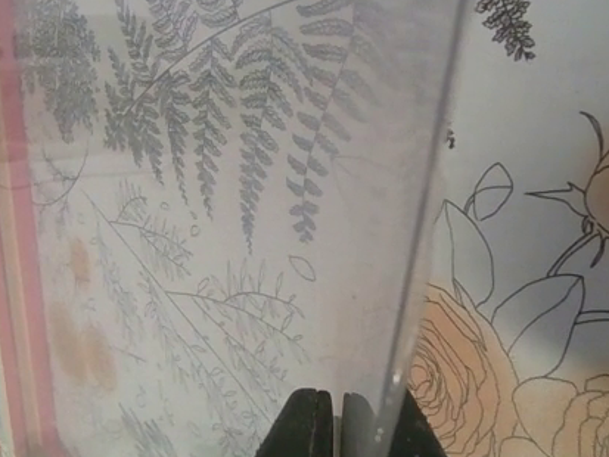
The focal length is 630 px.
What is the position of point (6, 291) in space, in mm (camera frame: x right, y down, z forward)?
(-143, 30, 309)

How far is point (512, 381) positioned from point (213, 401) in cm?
10.9

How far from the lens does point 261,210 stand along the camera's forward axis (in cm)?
14.8

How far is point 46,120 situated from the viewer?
0.815 feet

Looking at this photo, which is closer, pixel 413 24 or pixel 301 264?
pixel 413 24

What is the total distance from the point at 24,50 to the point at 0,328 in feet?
0.464

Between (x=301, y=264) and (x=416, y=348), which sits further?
(x=301, y=264)

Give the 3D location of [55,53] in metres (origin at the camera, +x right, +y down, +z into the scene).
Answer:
(-0.089, -0.063, 0.226)

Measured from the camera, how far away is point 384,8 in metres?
0.106

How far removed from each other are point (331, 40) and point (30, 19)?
0.550 feet

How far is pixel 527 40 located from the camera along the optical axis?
0.087m

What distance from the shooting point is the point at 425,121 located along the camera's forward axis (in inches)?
4.14

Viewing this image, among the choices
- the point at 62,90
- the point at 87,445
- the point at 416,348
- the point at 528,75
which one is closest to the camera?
the point at 528,75

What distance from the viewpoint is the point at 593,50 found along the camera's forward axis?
0.081 metres

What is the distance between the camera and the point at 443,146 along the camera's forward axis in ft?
0.339

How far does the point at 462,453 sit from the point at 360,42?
0.077 metres

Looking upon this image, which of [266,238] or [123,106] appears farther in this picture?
[123,106]

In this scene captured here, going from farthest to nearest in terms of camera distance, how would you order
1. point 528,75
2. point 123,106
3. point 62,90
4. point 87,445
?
point 87,445 → point 62,90 → point 123,106 → point 528,75

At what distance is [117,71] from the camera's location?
0.625 feet

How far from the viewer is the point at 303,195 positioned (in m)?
0.135

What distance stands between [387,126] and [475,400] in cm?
5.0

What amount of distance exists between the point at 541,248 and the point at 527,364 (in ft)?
0.065

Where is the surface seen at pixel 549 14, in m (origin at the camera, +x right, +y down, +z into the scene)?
(0.034, -0.029, 0.084)
